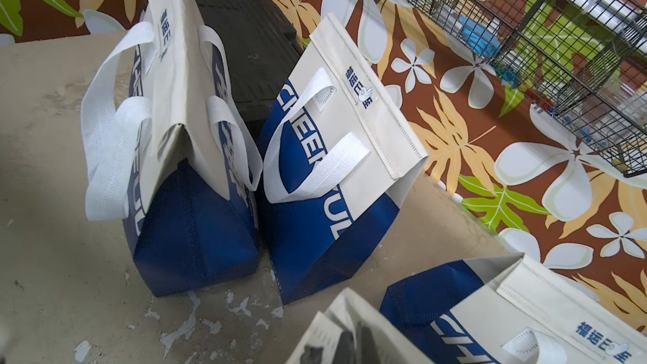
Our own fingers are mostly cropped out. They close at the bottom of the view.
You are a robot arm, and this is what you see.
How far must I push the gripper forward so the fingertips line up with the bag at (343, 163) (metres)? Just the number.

0.166

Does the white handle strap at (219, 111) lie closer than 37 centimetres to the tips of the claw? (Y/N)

Y

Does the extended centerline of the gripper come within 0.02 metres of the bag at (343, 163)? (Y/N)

Y

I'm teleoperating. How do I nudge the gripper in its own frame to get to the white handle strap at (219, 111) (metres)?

left: 0.098, up: 0.043 and forward: 0.142

